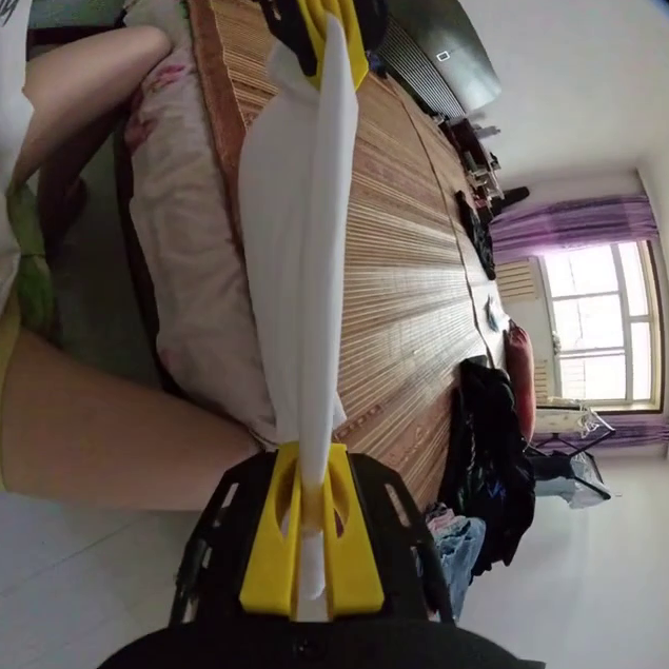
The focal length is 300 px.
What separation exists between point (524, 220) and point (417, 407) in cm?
641.5

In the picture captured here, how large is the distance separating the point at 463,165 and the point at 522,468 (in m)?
3.302

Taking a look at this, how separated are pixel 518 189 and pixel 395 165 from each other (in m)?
5.983

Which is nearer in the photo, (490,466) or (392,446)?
(392,446)

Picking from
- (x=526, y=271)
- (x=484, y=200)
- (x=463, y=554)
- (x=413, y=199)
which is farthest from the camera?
(x=526, y=271)

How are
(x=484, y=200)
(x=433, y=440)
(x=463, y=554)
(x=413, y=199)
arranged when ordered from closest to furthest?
(x=463, y=554)
(x=433, y=440)
(x=413, y=199)
(x=484, y=200)

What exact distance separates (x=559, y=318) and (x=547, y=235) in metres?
1.805

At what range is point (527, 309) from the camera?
19.409 feet

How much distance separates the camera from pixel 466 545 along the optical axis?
2.542 feet

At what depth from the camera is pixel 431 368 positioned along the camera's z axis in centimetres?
113.7

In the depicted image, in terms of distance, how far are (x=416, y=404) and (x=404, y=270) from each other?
1.613ft

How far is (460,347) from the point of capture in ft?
4.816

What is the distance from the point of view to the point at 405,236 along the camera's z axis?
1190mm

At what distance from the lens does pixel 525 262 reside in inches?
227.55

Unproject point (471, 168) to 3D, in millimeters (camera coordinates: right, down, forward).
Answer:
(1658, -2128, 3288)

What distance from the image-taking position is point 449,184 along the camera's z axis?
209.9 cm

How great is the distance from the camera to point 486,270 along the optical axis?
249.0cm

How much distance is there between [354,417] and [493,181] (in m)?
4.299

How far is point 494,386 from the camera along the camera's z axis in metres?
1.280

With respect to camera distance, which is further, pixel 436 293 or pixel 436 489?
pixel 436 293

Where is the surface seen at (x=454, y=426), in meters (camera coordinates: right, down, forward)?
(0.505, 0.357, 1.141)

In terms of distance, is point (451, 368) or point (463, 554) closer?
point (463, 554)

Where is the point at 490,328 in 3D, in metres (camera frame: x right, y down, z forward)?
(1.157, -0.095, 2.094)
